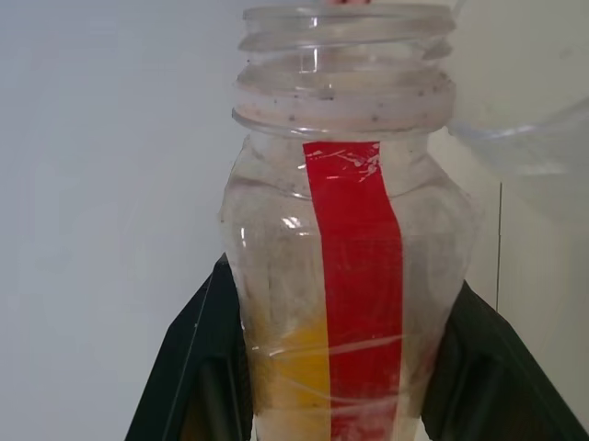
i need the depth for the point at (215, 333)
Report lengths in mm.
61mm
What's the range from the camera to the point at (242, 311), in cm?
6.7cm
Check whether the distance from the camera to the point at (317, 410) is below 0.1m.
yes
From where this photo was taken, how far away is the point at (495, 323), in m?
0.064m
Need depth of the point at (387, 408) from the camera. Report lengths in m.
0.066m
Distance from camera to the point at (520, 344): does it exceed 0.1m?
no
